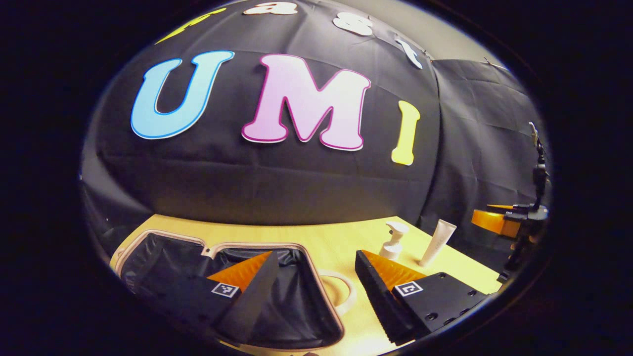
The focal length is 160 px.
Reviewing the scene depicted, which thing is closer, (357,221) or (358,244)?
(358,244)

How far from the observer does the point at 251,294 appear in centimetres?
6.5

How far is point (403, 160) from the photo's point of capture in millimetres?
569

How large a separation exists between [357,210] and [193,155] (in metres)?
0.590

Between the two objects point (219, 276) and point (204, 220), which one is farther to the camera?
point (204, 220)

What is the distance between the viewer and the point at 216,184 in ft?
1.276

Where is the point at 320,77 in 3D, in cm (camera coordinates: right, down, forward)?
(1.4, -34.2, 36.6)

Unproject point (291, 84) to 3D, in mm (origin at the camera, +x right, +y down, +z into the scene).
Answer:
(-66, -294, 345)

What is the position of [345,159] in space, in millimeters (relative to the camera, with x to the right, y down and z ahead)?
(92, -77, 482)

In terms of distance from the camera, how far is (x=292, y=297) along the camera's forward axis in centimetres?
23.4

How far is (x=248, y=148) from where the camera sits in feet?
1.220

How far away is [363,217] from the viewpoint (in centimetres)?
61.6

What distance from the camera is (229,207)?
1.451ft

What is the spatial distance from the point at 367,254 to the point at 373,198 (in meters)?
0.492

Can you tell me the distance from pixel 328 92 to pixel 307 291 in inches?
22.05

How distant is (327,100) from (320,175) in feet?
0.840

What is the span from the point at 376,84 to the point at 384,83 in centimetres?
4.4

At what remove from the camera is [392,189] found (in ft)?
1.965

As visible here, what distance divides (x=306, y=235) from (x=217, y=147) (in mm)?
413

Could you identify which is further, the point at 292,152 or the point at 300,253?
the point at 292,152

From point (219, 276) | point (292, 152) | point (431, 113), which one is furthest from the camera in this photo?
point (431, 113)

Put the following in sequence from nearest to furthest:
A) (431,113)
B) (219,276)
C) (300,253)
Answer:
(219,276), (300,253), (431,113)

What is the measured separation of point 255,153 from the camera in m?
0.384
